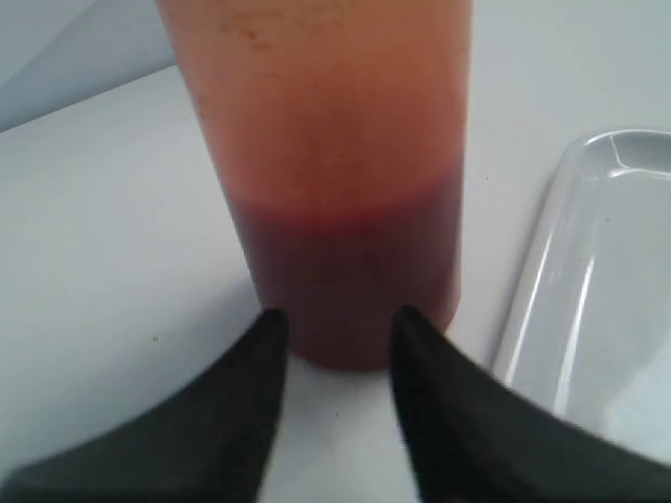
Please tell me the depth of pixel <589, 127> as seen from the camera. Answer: ~10.4in
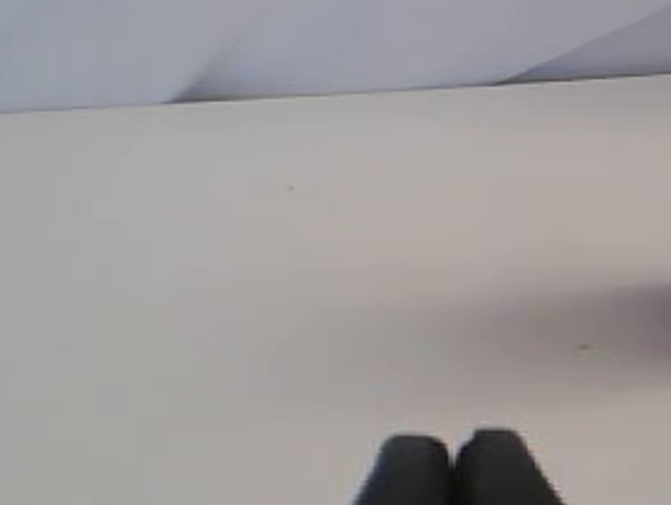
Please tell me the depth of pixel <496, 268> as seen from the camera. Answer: ~20.6in
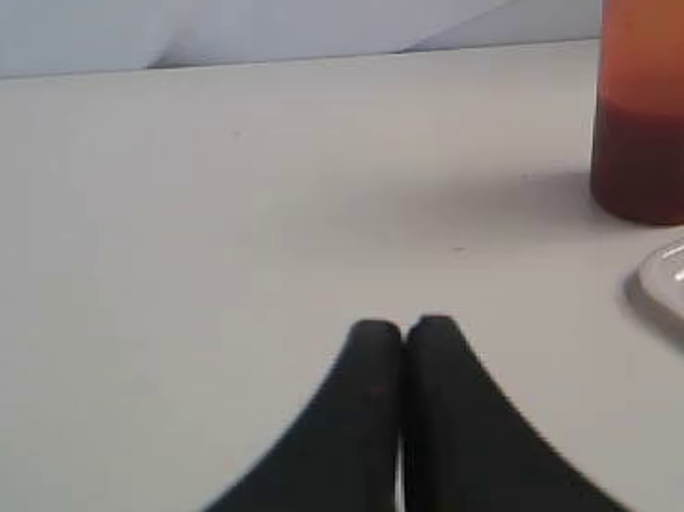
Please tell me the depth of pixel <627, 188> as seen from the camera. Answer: ~18.9in
